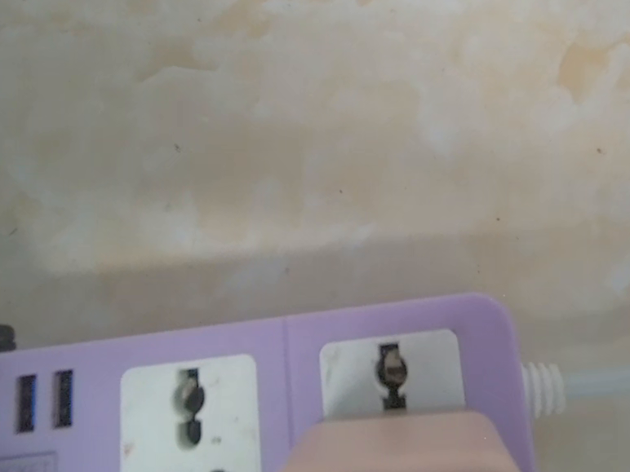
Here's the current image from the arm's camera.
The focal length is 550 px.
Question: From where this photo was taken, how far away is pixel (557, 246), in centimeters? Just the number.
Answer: 15.7

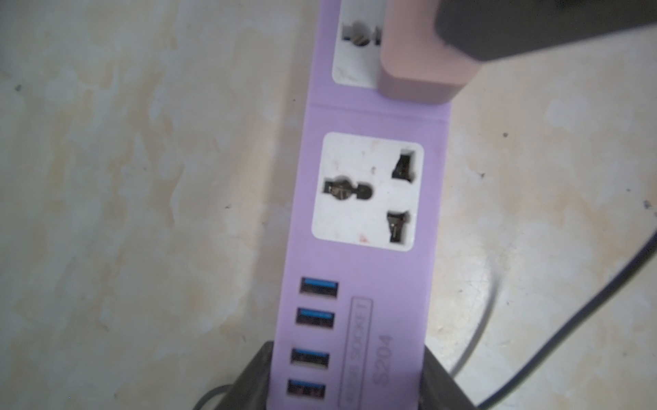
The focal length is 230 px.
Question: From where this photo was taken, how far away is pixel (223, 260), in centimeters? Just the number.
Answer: 9.7

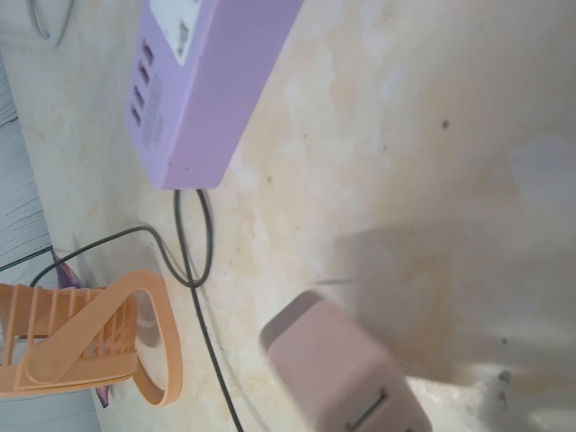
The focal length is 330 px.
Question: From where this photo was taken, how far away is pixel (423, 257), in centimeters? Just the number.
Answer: 9.6

